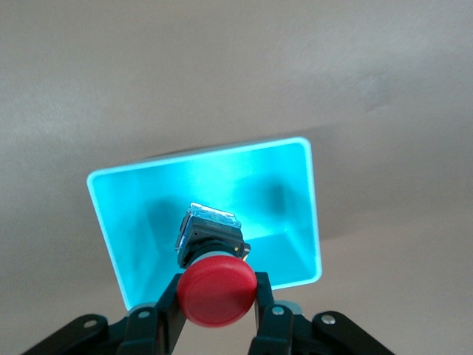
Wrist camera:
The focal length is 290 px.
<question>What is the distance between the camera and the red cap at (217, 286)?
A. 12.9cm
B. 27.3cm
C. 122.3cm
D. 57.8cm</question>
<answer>A.</answer>
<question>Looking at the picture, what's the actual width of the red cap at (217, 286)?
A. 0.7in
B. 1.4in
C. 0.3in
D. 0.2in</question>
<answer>B.</answer>
